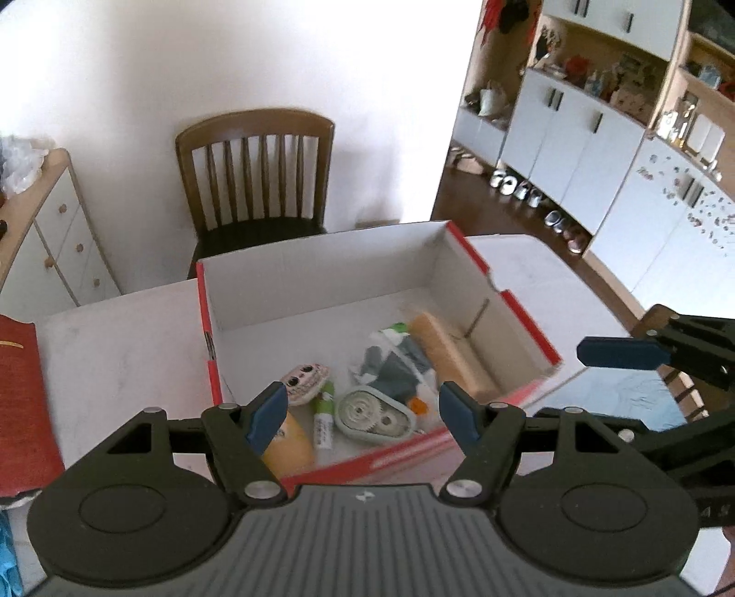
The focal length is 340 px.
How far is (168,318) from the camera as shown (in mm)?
372

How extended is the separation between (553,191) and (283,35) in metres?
1.994

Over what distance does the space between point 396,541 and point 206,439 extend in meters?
0.063

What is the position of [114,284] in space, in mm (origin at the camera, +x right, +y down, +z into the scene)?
(-850, -74, 949)

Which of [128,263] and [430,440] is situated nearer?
[430,440]

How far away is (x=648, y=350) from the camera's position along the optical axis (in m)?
0.132

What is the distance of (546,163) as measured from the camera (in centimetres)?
195.9

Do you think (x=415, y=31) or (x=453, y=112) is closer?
(x=415, y=31)

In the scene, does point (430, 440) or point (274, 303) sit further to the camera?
point (274, 303)

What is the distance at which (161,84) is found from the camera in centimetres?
64.1

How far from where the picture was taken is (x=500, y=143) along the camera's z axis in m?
2.289

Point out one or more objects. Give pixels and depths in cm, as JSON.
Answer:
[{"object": "pale marble-look table", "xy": [120, 331], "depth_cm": 34.7}]

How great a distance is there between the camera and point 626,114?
129.9 centimetres

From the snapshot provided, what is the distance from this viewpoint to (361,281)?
1.309 feet

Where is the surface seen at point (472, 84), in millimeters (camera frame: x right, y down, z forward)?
(928, -1895, 2396)

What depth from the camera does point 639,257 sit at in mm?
1509

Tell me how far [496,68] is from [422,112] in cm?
198.2

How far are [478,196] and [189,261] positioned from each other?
194.8 centimetres
